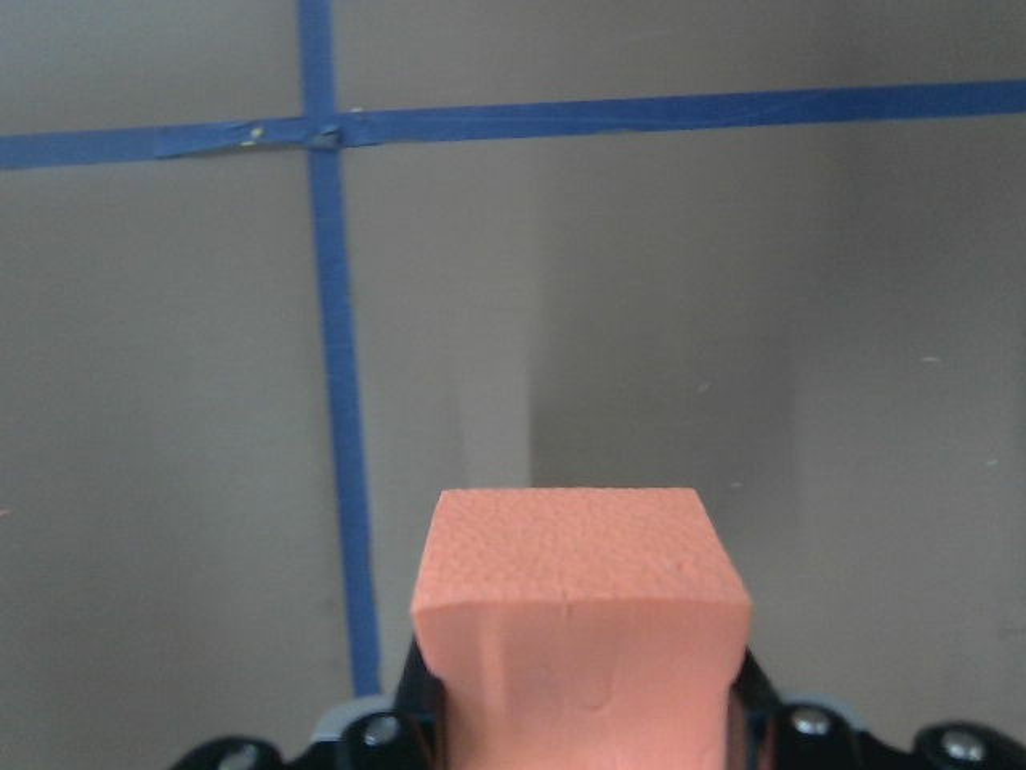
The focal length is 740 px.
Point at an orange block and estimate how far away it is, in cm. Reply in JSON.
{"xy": [582, 616], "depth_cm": 12.4}
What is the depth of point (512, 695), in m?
0.126
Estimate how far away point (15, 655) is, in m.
0.238
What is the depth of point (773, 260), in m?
0.226
